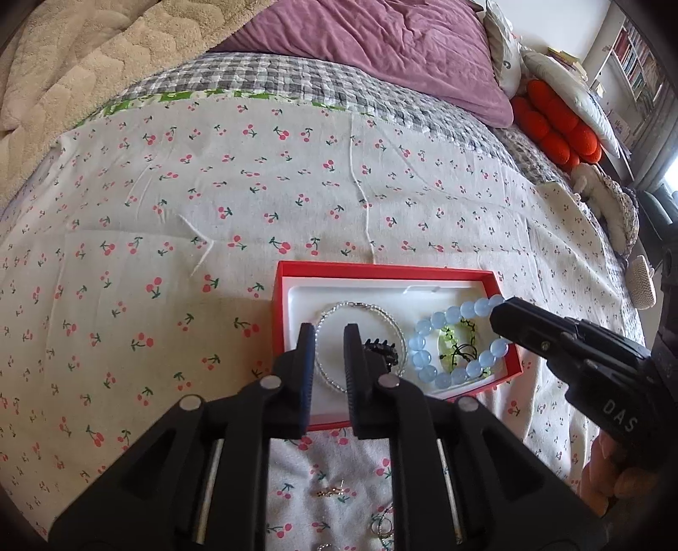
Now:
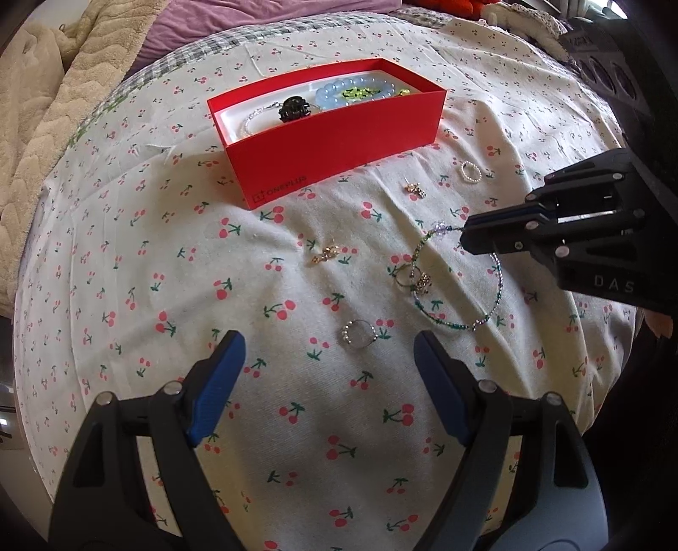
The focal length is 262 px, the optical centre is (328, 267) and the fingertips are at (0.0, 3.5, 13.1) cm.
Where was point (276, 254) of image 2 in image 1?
[289, 479]
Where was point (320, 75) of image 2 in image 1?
[422, 276]
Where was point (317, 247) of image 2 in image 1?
[325, 481]
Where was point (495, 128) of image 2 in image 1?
[530, 379]
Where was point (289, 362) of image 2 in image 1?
out of view
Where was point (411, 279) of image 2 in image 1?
[383, 525]
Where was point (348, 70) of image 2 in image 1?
[451, 277]
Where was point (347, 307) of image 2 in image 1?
[329, 534]
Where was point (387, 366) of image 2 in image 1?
out of view
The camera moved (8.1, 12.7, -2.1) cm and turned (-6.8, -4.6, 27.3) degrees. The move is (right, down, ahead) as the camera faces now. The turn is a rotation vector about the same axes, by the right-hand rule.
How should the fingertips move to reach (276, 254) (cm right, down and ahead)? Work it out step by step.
Match in image 1: (289, 479)
Lens distortion: too large to triangulate
Estimated depth ~ 15.9 cm
Right of the camera = (x - centre x) * depth / focal length = (276 - 328) * 15.9 / 262 = -3.2 cm
Down from the camera = (y - centre y) * depth / focal length = (254 - 267) * 15.9 / 262 = -0.8 cm
From the fingertips = (right, down, depth) - fingertips = (-3.2, -0.8, 15.9) - (0.0, 3.5, 13.1) = (-3.2, -4.3, 2.8) cm
Would the fingertips close on that exact spot? no
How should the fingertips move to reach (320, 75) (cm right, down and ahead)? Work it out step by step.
Match in image 1: (422, 276)
Lens distortion: too large to triangulate
Estimated depth ~ 19.3 cm
Right of the camera ~ -0.7 cm
Down from the camera ~ -17.6 cm
From the fingertips = (right, down, depth) - fingertips = (-0.7, -17.6, 19.3) - (0.0, 3.5, 13.1) = (-0.7, -21.1, 6.2) cm
Would the fingertips close on that exact spot? no
